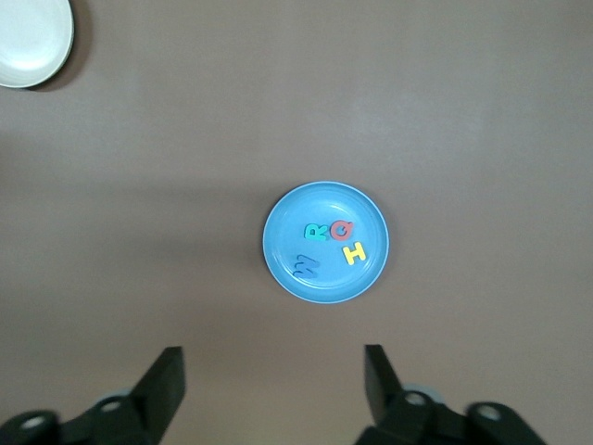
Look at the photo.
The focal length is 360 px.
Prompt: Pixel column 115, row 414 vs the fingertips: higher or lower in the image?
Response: Pixel column 115, row 414 is lower in the image.

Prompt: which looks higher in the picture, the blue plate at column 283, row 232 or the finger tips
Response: The blue plate at column 283, row 232 is higher in the picture.

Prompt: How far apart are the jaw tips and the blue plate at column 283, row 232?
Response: My estimate: 16.6 inches.

